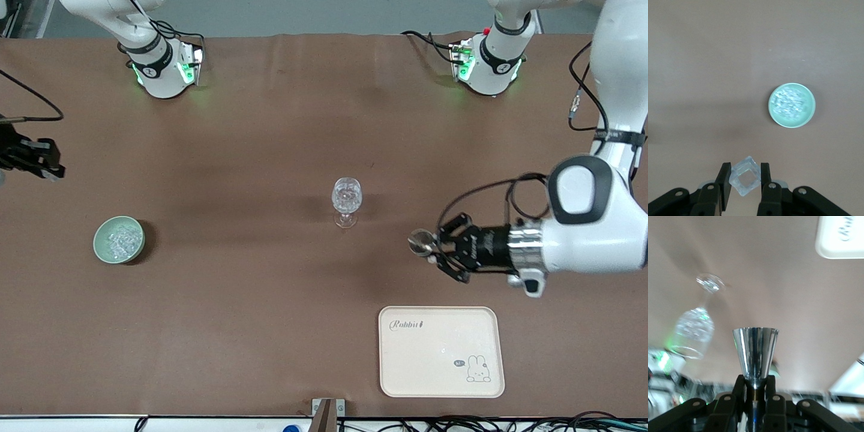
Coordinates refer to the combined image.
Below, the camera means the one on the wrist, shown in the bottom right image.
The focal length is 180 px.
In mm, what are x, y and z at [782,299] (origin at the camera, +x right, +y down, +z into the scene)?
(72, -67, 474)

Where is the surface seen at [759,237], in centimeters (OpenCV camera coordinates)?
(0.7, -16.5, 33.3)

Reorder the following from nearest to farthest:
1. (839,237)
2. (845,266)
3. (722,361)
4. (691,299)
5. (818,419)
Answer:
(818,419) → (839,237) → (845,266) → (691,299) → (722,361)

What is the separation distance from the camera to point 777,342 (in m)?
0.699

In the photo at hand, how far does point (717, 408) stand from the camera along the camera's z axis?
0.343 ft

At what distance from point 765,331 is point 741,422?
0.237ft

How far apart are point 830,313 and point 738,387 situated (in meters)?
0.433

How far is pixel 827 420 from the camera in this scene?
9.2 centimetres

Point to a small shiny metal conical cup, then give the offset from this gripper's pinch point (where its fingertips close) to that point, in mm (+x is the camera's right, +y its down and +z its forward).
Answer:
(755, 356), offset (0, -39, -28)

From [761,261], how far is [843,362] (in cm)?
64.2

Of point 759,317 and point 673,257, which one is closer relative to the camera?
point 673,257

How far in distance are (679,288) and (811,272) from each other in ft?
1.173

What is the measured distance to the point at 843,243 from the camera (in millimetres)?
313

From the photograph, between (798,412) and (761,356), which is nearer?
(798,412)

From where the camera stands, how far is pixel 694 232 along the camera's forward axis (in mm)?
346

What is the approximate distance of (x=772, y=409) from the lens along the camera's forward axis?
0.101m

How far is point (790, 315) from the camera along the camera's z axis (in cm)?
53.2

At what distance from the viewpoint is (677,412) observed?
10.4 cm
